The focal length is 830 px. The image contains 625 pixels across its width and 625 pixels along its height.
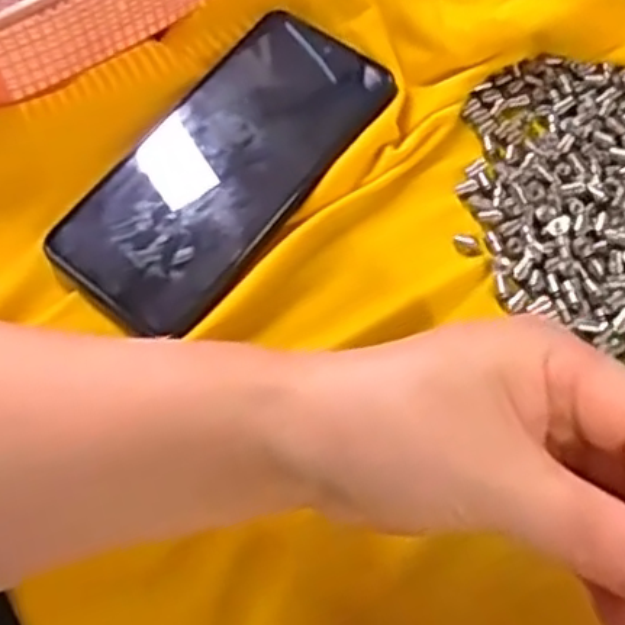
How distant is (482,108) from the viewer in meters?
0.383

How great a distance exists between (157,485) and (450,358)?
96mm

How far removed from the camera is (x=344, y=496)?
239 millimetres

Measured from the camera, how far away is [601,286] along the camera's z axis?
332 millimetres

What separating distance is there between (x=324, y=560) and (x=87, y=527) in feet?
0.267

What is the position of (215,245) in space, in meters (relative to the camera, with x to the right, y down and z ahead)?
(-0.041, -0.030, 0.352)

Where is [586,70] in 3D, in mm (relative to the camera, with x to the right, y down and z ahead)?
(131, -115, 382)

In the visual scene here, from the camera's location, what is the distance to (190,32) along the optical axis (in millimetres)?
413

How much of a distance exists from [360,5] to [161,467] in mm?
238

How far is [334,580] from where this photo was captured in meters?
0.301

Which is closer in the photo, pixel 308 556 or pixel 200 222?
pixel 308 556

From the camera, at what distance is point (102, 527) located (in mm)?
275

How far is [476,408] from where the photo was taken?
227 mm

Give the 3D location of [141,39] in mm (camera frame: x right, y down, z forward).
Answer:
(-86, -138, 402)

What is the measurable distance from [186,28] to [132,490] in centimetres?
24.8

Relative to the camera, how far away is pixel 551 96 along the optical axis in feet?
1.244

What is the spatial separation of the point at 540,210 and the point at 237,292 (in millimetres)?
132

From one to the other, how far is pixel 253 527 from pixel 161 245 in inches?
4.63

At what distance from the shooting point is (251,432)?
0.244 m
